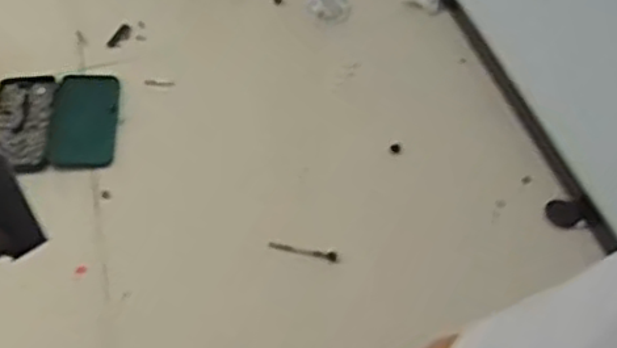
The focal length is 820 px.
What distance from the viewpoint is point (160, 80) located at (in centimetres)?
163.5

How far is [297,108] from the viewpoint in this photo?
154.9cm

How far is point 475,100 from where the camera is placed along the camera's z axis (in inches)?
60.13

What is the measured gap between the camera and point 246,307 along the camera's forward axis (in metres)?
1.297

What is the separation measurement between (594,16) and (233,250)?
0.659m

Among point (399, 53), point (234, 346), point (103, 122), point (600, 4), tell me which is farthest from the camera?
point (399, 53)

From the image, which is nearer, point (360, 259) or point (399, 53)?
point (360, 259)

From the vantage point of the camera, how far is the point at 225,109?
63.05 inches

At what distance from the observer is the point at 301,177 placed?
145.8cm

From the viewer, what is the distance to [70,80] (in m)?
1.582

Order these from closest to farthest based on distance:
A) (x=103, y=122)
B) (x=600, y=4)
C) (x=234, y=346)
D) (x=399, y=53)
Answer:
(x=600, y=4)
(x=234, y=346)
(x=103, y=122)
(x=399, y=53)

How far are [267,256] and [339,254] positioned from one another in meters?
0.118

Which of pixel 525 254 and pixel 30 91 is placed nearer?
pixel 525 254

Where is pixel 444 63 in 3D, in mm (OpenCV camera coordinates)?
(268, -220, 1643)

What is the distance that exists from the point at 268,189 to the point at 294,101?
222 mm

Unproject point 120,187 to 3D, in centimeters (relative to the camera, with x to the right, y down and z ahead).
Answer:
(-33.6, 2.3, 144.0)

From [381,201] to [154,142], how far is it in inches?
17.47

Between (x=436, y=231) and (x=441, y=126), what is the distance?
0.722 ft

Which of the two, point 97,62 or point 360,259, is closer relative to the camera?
point 360,259

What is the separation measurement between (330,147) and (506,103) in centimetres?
32.6

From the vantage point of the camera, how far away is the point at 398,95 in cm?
158.0

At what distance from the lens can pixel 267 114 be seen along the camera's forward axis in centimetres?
159.3

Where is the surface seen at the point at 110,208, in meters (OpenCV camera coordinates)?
(-0.343, 0.059, 1.404)
